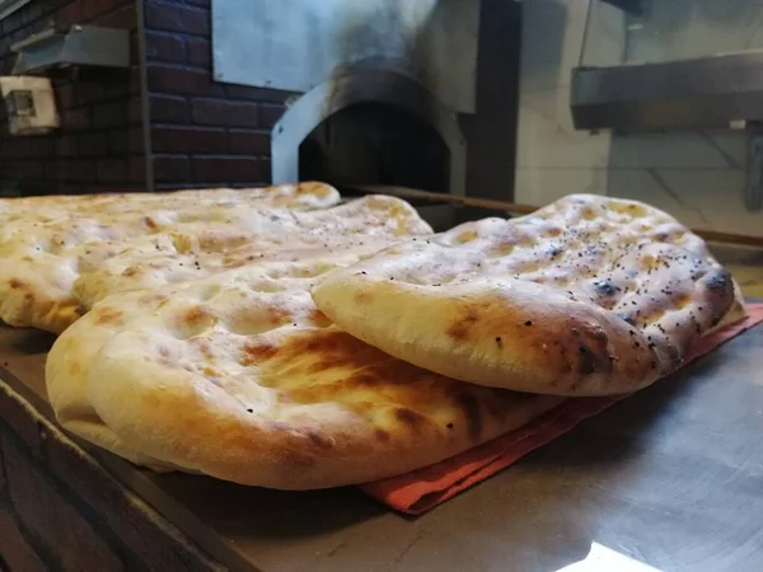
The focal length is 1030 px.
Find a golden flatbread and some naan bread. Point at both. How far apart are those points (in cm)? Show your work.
Golden flatbread: at (542, 298), depth ~ 58.0 cm
Naan bread: at (263, 384), depth ~ 56.7 cm
Offset across the image ~ 16.2 cm
Depth offset = 58.0 - 56.7 = 1.3 cm
Distance = sqrt(offset across the image**2 + depth offset**2) = sqrt(16.2**2 + 1.3**2) = 16.3 cm
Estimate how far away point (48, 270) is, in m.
0.71
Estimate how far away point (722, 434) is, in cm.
59.5
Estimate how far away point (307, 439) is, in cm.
52.4
